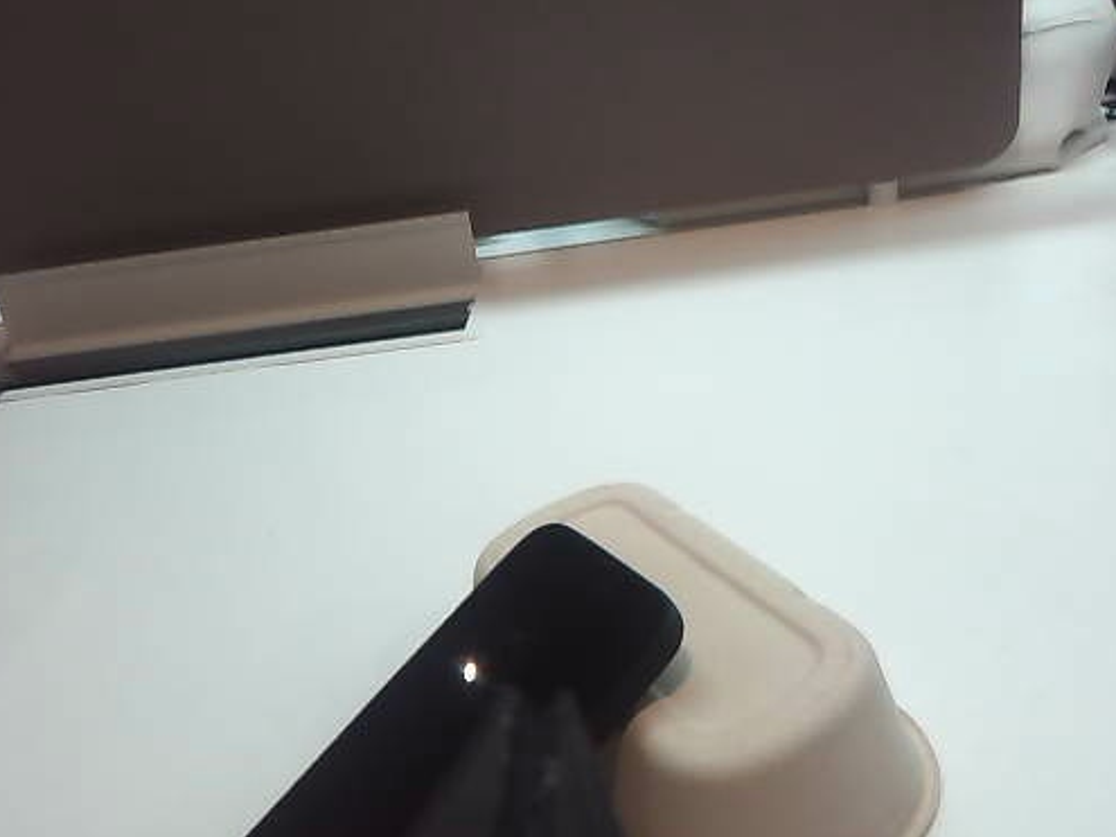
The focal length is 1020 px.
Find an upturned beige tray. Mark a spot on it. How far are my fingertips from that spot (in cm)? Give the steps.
Where the fingertips would meet: at (539, 734), depth ≈ 9.6 cm
Upturned beige tray: at (769, 702), depth ≈ 30.6 cm
Forward = object depth - fingertip depth = 30.6 - 9.6 = 21.0 cm
Right of the fingertips ≈ 4.9 cm
Down from the fingertips ≈ 7.2 cm
Distance = √(forward² + right² + down²) = √(21.0² + 4.9² + 7.2²) = 22.7 cm
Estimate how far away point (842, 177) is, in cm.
82.2
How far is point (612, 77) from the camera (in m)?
0.771
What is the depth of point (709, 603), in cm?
35.0
